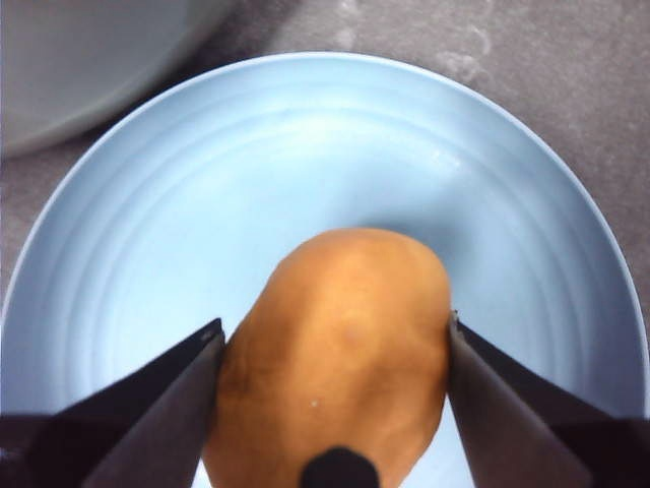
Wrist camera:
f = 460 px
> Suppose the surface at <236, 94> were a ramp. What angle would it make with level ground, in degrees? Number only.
51
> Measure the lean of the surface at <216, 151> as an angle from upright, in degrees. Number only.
63
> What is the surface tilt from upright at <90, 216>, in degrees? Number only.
39
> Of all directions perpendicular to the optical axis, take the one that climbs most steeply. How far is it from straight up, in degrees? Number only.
80
